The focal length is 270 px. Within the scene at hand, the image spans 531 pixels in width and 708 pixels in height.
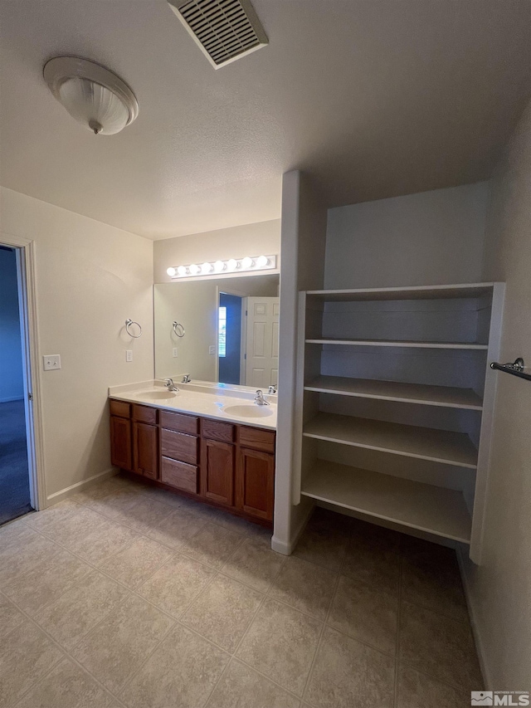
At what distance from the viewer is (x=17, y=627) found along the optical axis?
1.31m

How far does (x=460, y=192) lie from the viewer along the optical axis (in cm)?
170

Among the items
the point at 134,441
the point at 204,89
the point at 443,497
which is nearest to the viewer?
the point at 204,89

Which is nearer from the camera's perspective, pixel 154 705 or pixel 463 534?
pixel 154 705

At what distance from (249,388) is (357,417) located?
948mm

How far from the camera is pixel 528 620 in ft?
2.68

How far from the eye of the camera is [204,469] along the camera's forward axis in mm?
2109

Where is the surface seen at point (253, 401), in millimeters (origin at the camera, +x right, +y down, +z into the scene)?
(-107, 420, 2393)

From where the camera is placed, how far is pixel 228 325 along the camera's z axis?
2.48m

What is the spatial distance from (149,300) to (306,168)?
205 cm

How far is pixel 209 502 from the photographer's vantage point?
7.00ft

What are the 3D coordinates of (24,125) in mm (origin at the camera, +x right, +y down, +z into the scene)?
(-1113, -1054, 1245)

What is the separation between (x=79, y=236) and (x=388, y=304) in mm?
2534

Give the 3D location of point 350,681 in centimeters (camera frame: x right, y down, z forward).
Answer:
(36, 139, 114)

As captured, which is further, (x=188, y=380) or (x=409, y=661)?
(x=188, y=380)

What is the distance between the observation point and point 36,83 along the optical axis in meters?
1.03

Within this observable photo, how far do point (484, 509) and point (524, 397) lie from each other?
0.71 m

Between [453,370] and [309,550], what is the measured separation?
154 centimetres

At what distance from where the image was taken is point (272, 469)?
1821 millimetres

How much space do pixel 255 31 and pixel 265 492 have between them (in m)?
2.20

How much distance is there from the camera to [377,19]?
0.79 metres

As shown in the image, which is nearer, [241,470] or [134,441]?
[241,470]

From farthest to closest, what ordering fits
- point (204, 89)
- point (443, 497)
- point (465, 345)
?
point (443, 497), point (465, 345), point (204, 89)
